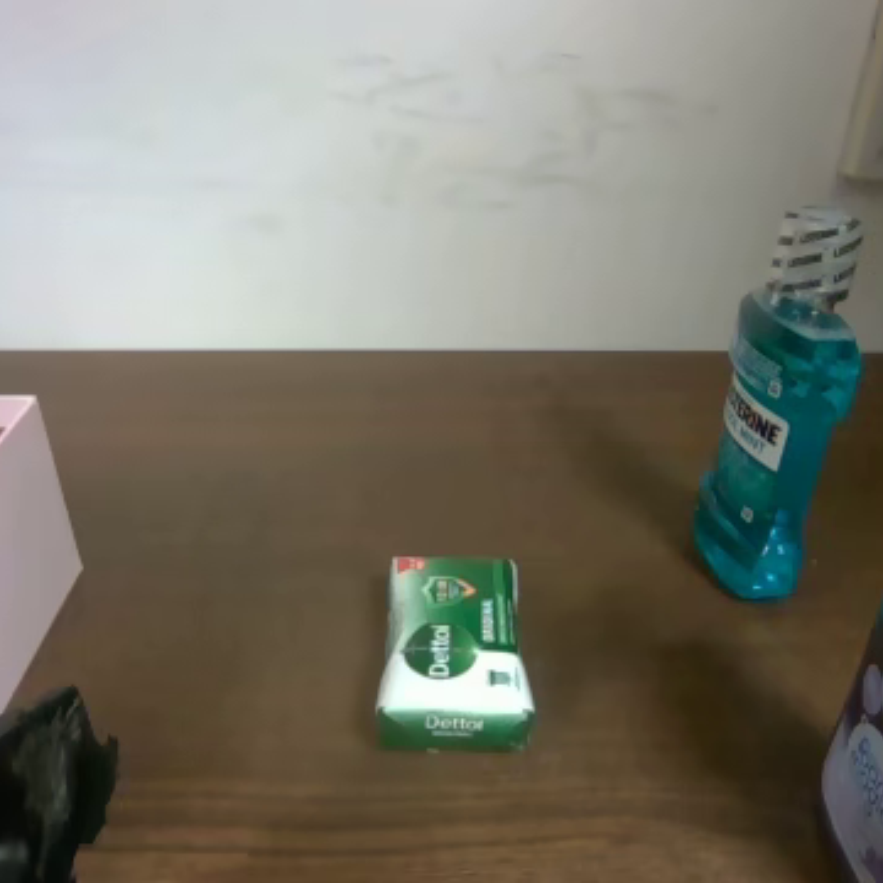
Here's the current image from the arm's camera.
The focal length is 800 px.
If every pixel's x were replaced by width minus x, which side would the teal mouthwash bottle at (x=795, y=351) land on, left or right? Left
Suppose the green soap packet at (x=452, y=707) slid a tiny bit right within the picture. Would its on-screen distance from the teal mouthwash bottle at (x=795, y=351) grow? No
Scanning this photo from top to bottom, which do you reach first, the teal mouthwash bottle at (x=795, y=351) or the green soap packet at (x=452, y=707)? The teal mouthwash bottle
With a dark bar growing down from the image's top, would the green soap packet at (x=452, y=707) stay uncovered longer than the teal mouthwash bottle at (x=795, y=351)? Yes
